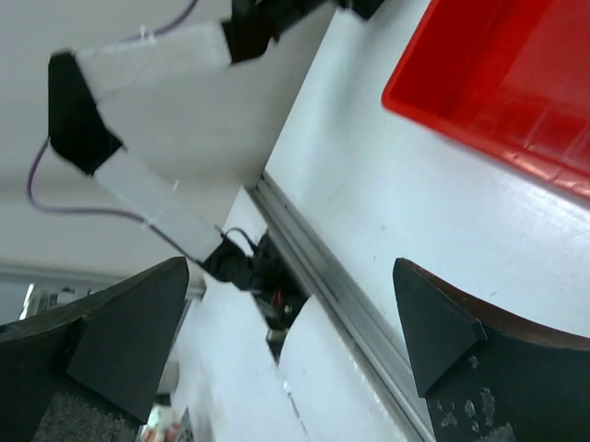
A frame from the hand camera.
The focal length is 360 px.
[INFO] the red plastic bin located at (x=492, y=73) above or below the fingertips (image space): Above.
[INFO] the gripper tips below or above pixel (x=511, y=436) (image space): Above.
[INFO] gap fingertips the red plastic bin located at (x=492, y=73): 0.359m.
